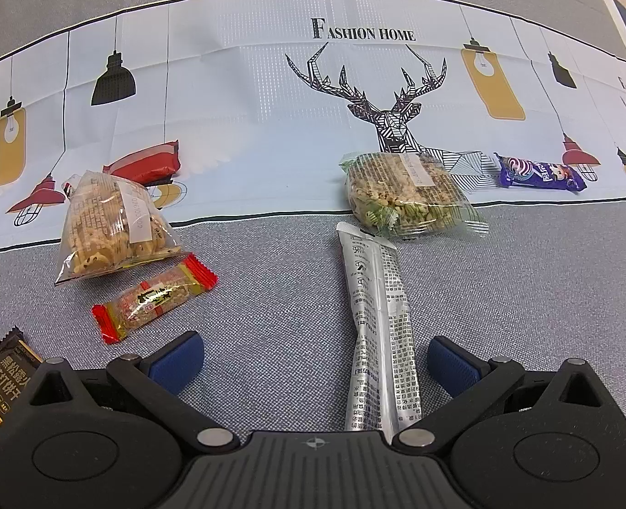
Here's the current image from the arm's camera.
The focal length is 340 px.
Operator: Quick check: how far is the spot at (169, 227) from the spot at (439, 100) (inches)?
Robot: about 12 inches
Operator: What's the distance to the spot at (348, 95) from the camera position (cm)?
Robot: about 32 centimetres
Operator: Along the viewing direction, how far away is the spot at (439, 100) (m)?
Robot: about 0.33 metres
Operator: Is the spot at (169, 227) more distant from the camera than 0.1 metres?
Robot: yep
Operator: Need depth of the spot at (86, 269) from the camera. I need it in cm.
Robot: about 15 centimetres
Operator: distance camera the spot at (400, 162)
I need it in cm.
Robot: about 24 centimetres
